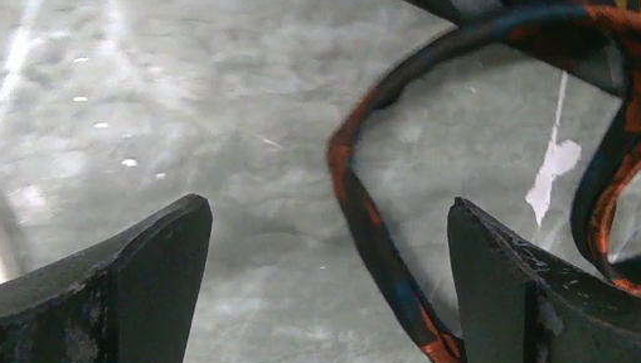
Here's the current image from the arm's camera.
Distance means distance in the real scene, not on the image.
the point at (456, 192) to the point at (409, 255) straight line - 3 cm
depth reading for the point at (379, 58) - 18 cm
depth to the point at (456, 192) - 20 cm
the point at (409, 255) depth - 20 cm
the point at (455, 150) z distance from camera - 19 cm
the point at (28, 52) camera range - 17 cm
